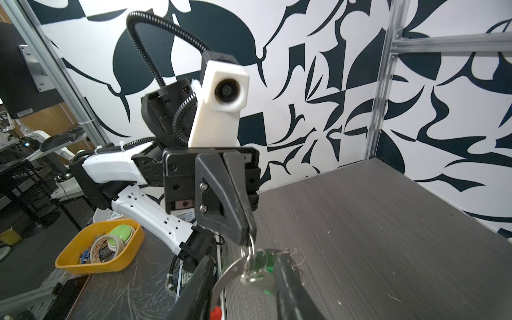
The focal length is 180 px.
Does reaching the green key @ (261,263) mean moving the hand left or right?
Right.
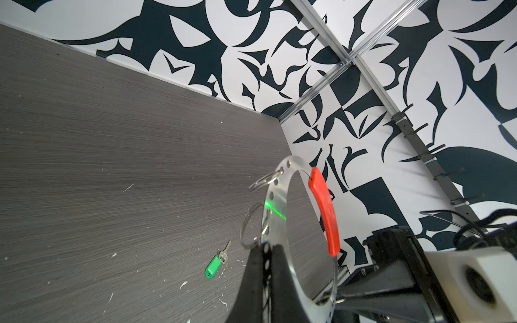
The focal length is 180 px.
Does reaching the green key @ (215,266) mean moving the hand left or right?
Left.
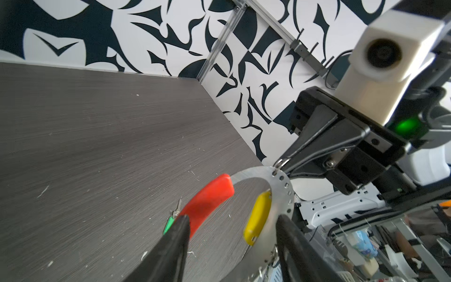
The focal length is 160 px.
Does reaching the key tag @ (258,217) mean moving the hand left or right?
Right.
